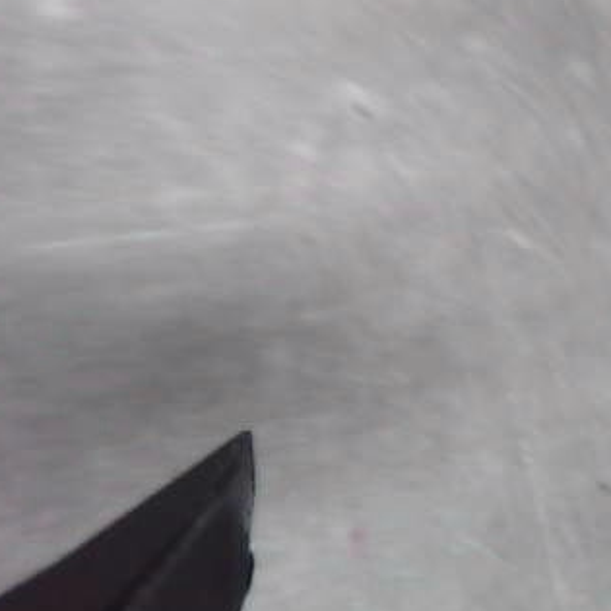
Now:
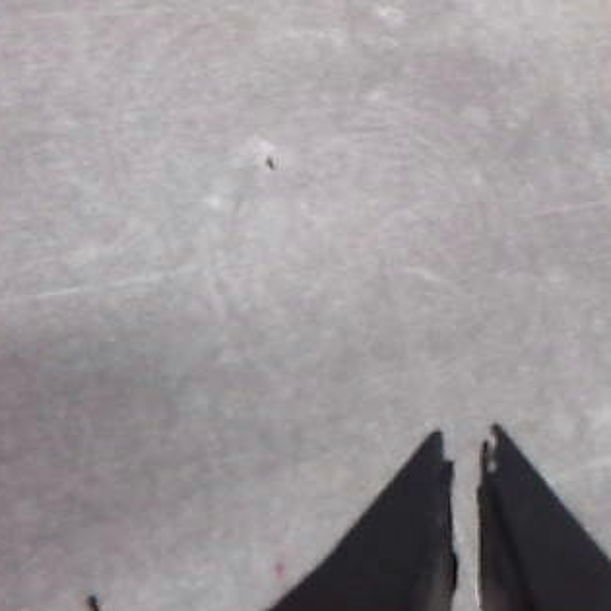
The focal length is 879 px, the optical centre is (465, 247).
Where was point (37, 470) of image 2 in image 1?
[114, 420]
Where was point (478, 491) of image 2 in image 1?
on the gripper
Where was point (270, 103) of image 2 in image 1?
[363, 45]
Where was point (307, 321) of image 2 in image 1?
[393, 280]
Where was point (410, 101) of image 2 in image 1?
[510, 50]
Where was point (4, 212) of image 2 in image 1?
[87, 148]
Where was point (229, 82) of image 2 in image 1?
[322, 20]
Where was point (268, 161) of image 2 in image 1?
[359, 108]
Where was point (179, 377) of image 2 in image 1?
[260, 331]
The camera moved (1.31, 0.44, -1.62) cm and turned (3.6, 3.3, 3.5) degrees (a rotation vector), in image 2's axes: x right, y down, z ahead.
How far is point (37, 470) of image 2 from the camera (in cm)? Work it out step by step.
Match in image 1: (114, 420)
Lens distortion: small
Without the rotation = (114, 420) rotated by (-3.6, -3.3, -3.5) degrees = (61, 507)
Shift in y = 507 - 470 = 37 px
Pixels from centre = 507 - 247 = 260 px
Depth = (focal length * move down - pixels from centre * move ahead) / shift = (879 * 0.44 - 260 * (-1.62)) / 37 = (386.76 - (-421.2)) / 37 = 807.96 / 37 = 21.8 cm
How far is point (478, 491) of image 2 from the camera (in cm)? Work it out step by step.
Match in image 1: it moves with the camera, so can't triangulate
Depth by eye ~ 10.8 cm
